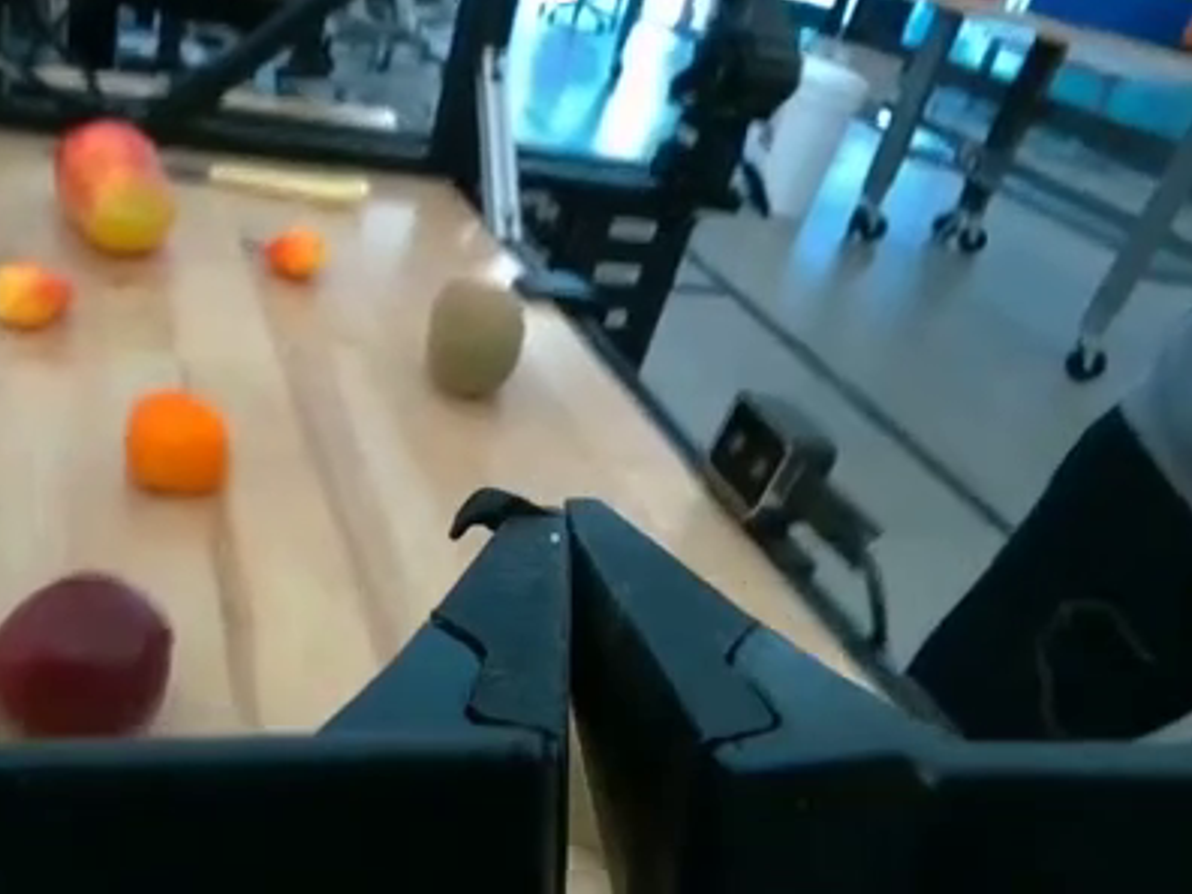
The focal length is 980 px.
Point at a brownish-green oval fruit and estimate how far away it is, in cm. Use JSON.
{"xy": [474, 341], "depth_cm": 48.0}
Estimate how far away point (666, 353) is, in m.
2.75
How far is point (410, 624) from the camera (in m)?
0.34
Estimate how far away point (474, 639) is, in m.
0.07
